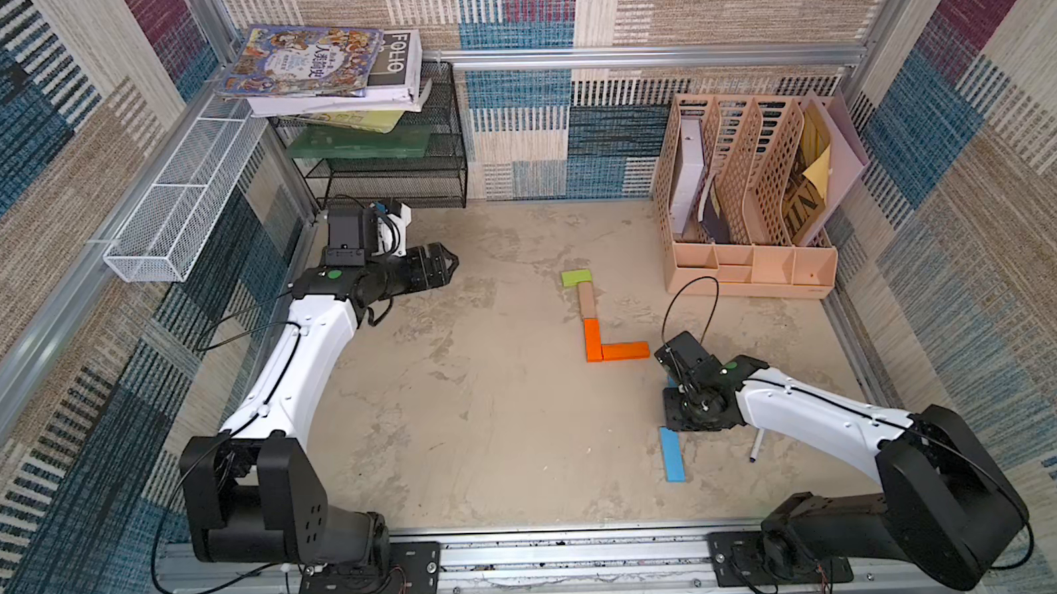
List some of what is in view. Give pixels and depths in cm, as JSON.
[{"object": "green block", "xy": [570, 278], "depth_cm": 107.4}, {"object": "natural wood block", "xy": [585, 288], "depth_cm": 105.7}, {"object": "dark notebook in organizer", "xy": [719, 227], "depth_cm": 112.5}, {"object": "pink desk file organizer", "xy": [747, 190], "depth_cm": 122.7}, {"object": "colourful illustrated book", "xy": [268, 59], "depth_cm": 83.6}, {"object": "green folder on shelf", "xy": [327, 141], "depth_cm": 99.5}]
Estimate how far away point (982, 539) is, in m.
0.423
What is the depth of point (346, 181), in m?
1.205
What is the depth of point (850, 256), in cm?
105.7
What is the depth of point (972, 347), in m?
0.763
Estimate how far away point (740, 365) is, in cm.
65.8
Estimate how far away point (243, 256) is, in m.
0.997
